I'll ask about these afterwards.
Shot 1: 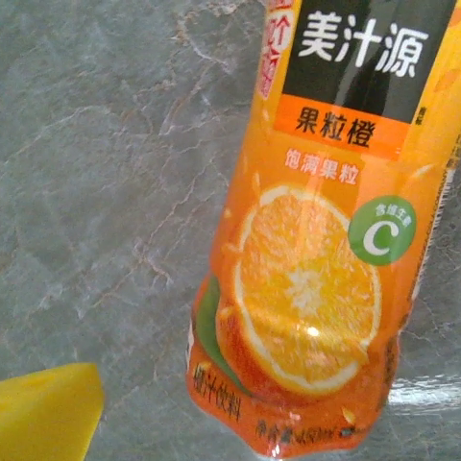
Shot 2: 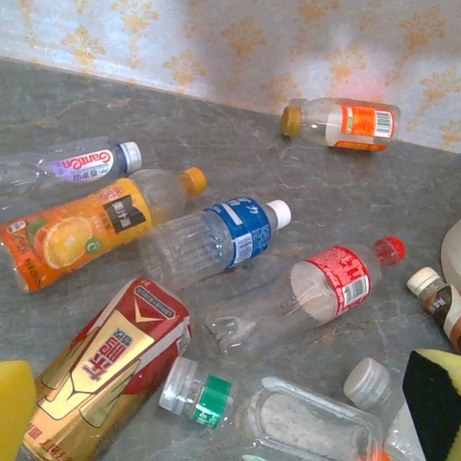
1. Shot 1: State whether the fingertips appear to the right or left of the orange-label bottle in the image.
left
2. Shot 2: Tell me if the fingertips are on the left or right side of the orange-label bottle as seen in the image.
right
